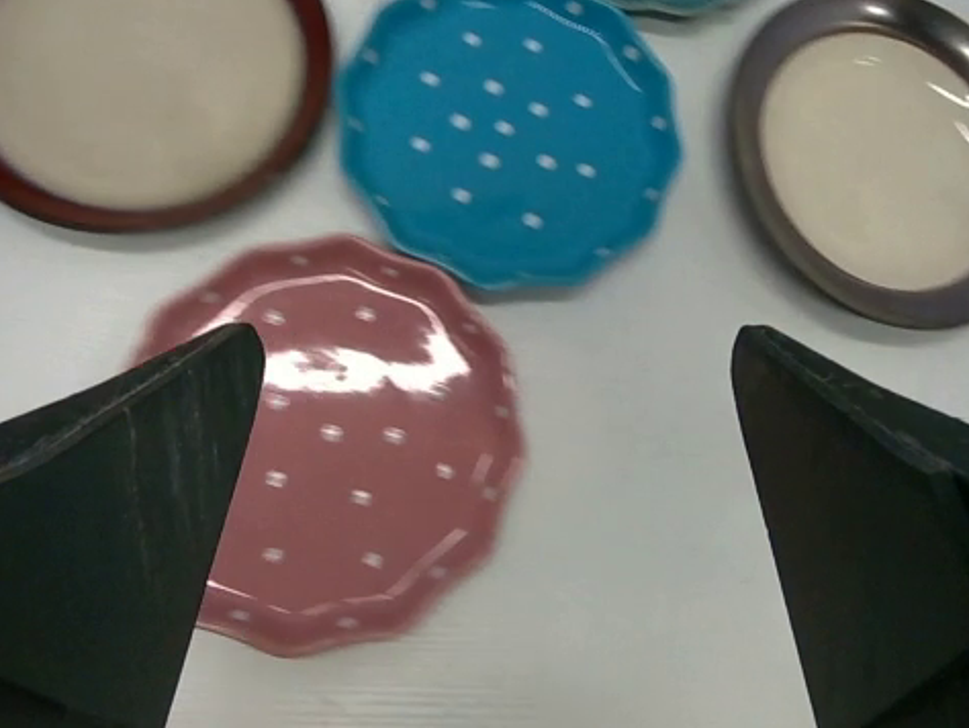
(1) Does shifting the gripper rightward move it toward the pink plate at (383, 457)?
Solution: no
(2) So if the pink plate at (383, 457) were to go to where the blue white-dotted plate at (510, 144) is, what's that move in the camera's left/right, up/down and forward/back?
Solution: right: 2.5 inches, up: 6.5 inches, forward: 2.3 inches
